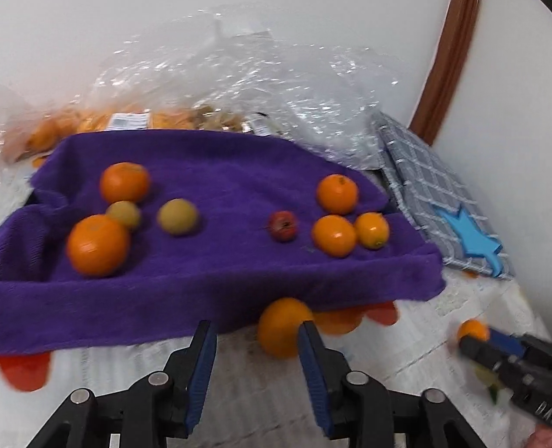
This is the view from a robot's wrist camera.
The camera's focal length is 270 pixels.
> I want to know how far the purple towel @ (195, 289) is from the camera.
Roughly 0.120 metres
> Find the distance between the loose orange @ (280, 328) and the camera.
Roughly 0.124 metres
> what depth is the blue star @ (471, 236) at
Roughly 0.324 metres
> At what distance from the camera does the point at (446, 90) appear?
Roughly 0.518 metres
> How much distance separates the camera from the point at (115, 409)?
Roughly 0.055 metres
